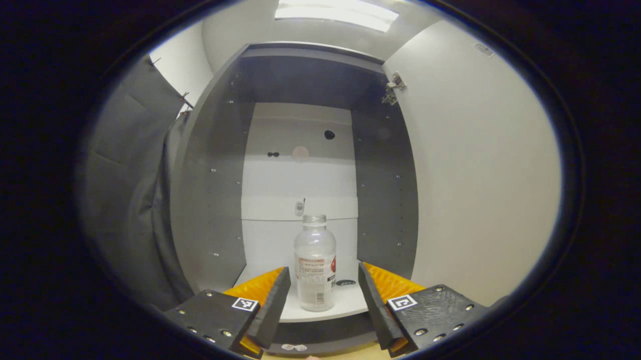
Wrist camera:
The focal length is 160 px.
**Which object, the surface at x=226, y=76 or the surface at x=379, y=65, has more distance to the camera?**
the surface at x=379, y=65

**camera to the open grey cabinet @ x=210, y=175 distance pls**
0.224 m

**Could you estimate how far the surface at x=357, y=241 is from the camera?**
0.496 m

